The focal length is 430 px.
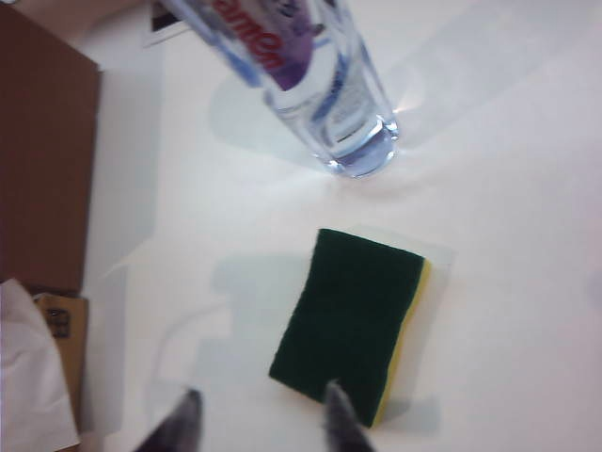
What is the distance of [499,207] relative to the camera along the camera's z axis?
26.5cm

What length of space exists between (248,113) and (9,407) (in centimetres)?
28.4

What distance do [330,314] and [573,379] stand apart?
135mm

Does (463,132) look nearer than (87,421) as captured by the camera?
Yes

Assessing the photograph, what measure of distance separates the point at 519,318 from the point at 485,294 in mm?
22

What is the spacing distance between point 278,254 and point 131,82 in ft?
0.813

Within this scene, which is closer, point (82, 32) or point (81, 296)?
point (81, 296)

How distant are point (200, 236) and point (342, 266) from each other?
0.137 m

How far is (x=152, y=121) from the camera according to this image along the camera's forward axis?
401mm

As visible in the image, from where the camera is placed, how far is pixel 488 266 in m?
0.259

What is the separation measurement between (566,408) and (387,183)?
0.166 metres

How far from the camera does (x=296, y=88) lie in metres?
0.201

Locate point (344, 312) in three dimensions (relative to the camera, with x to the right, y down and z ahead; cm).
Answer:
(2.3, 5.3, 25.9)

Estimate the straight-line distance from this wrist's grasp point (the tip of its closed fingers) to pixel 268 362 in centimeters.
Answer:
21.3

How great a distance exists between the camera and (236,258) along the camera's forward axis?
1.083 feet

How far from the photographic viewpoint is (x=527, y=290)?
0.249 m

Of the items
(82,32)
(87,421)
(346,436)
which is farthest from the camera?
(82,32)

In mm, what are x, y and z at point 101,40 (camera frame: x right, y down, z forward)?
(-219, -196, 459)

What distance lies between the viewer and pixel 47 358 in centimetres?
31.5

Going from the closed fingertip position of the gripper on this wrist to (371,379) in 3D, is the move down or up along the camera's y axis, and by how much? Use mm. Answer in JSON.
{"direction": "down", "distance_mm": 51}

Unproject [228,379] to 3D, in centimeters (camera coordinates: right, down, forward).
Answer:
(-5.6, 11.2, 30.9)

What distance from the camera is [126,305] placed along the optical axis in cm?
36.1

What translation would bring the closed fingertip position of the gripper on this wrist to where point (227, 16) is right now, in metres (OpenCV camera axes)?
(-0.019, -0.111, 0.057)

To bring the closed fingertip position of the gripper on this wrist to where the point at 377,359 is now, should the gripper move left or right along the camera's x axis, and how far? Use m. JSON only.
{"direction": "right", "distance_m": 0.050}

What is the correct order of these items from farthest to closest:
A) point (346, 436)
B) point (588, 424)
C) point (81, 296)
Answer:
point (81, 296) → point (588, 424) → point (346, 436)

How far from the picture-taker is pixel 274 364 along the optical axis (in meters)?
0.267
